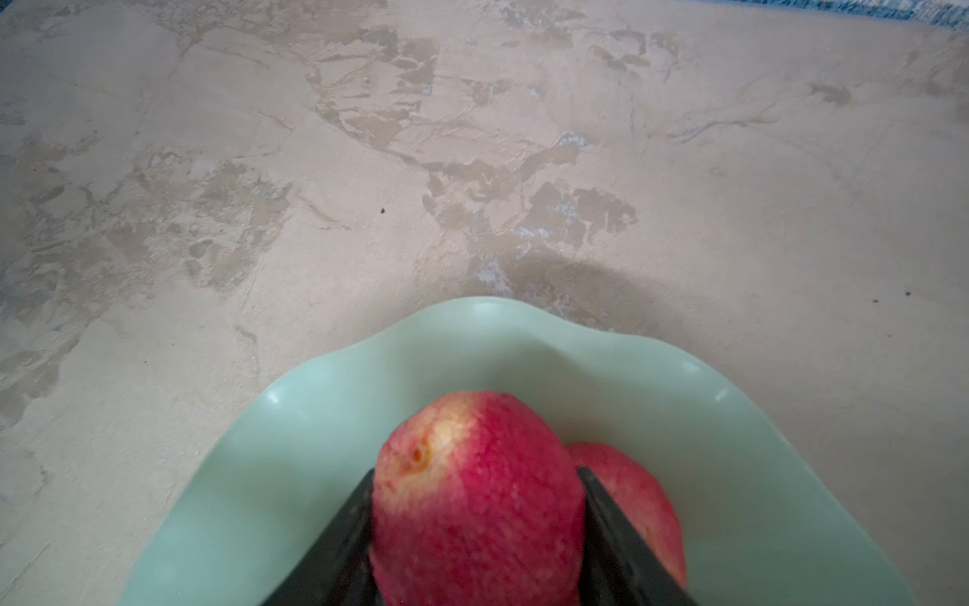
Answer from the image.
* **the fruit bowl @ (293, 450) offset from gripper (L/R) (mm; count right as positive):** -65
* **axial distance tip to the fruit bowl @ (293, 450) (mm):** 26
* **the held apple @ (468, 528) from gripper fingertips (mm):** 31
